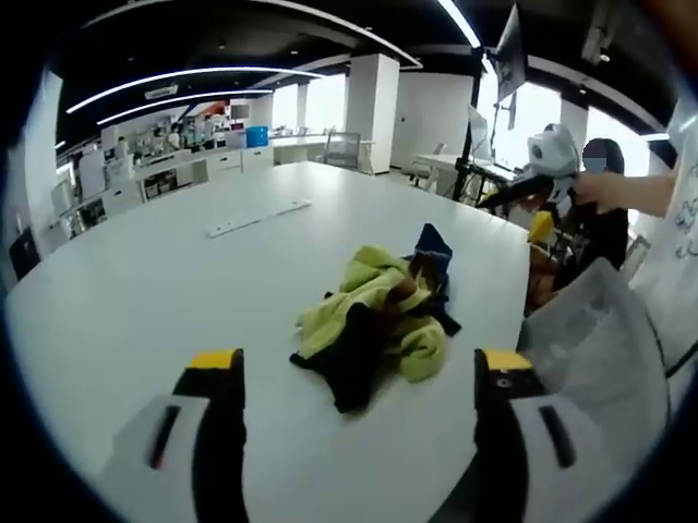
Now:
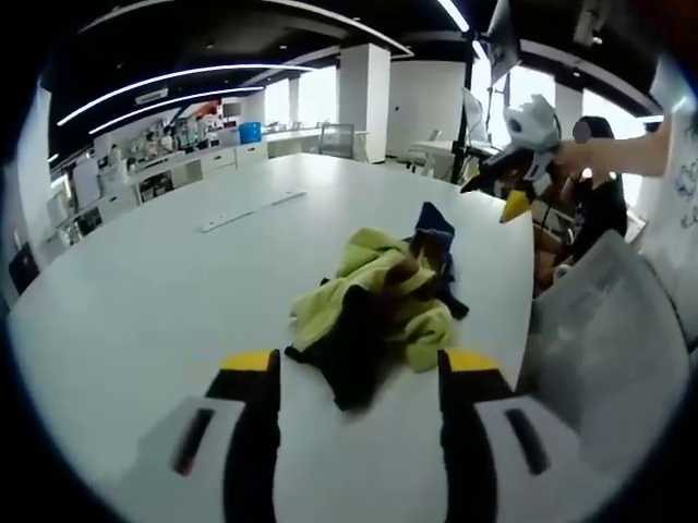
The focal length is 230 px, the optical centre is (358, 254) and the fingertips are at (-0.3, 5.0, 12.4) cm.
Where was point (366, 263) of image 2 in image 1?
[369, 280]
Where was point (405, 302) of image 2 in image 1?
[402, 319]
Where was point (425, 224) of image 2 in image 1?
[425, 246]
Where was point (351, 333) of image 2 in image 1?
[353, 344]
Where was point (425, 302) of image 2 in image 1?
[420, 319]
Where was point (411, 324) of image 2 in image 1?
[407, 338]
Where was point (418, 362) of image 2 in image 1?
[411, 373]
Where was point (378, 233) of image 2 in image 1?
[380, 252]
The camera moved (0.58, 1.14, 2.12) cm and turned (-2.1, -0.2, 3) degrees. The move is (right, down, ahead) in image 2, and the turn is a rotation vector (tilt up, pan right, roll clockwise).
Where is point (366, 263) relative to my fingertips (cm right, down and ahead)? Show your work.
In image 1: (369, 280)
Lens distortion: small
With the camera's turn undone = (369, 280) rotated by (2.1, 0.2, -3) degrees = (371, 271)
Parallax in y = 271 − 263 = 8 px, too small to triangulate
Depth ≈ 30.2 cm
Right of the camera ≈ 1.2 cm
Down from the camera ≈ 1.1 cm
From the fingertips = (right, down, depth) − fingertips = (1.2, 1.1, 30.2) − (-0.3, 5.0, 12.4) = (1.5, -3.9, 17.8) cm
If I closed now, would that point be between the fingertips? no
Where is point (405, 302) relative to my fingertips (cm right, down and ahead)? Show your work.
In image 1: (402, 319)
Lens distortion: small
With the camera's turn undone = (402, 319) rotated by (2.1, 0.2, -3) degrees = (406, 308)
Parallax in y = 308 − 302 = 6 px, too small to triangulate
Depth ≈ 21.0 cm
Right of the camera ≈ 4.4 cm
Down from the camera ≈ 4.5 cm
From the fingertips = (right, down, depth) − fingertips = (4.4, 4.5, 21.0) − (-0.3, 5.0, 12.4) = (4.7, -0.5, 8.6) cm
If I closed now, would that point be between the fingertips? no
